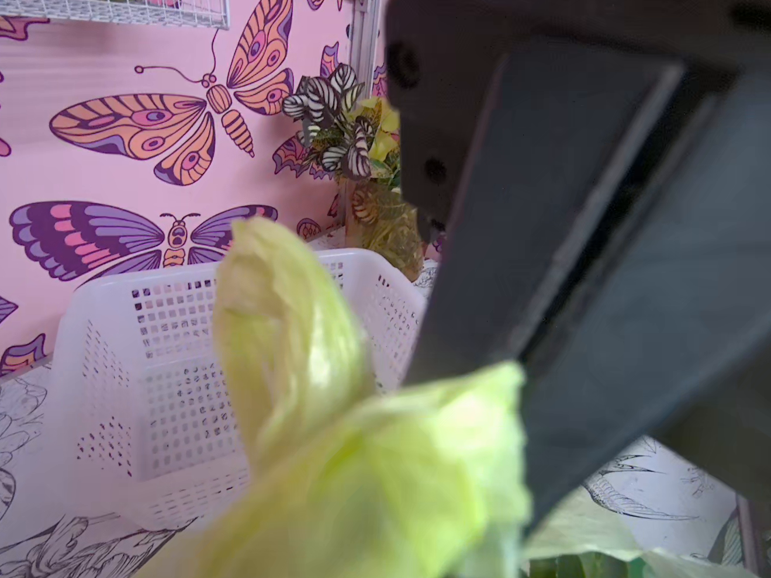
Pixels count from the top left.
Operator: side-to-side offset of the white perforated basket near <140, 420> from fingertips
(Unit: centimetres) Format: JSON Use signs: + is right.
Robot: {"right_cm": -24.8}
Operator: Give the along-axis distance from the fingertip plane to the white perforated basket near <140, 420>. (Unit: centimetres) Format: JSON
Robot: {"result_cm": 25.8}
